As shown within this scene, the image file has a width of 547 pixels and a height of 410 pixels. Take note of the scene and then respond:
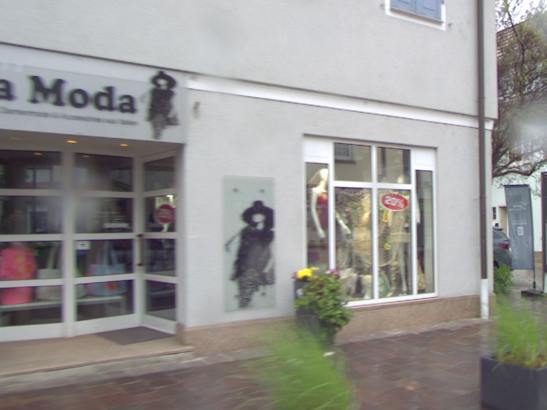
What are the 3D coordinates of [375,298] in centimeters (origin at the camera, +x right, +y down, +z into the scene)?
(140, 123, 689)

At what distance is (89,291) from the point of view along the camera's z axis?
694 centimetres

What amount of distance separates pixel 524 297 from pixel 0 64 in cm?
944

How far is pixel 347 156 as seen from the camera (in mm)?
11259

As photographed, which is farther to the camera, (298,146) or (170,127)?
(298,146)

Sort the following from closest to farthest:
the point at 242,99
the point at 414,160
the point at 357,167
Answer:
the point at 242,99, the point at 414,160, the point at 357,167

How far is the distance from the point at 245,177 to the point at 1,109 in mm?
2450

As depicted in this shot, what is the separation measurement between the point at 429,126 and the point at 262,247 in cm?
314

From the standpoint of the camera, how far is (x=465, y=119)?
7.67 m

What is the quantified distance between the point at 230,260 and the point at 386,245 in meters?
4.17

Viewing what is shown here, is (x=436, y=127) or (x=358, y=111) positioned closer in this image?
(x=358, y=111)

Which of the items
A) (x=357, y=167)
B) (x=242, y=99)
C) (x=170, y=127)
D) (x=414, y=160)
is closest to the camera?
(x=170, y=127)

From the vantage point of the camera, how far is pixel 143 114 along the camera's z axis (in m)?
5.61

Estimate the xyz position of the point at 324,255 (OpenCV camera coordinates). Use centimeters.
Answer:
(70, 66, 686)

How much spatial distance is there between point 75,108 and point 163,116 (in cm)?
85

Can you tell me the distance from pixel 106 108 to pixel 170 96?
26.2 inches

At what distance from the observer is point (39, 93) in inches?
203

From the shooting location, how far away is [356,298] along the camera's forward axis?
23.1 feet

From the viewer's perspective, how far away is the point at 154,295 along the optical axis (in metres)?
7.13

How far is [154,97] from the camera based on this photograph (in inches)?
221

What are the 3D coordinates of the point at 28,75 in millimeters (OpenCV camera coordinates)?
(-2281, -1170, 5131)

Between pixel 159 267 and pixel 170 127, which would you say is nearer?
pixel 170 127

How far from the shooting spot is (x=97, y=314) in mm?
7960
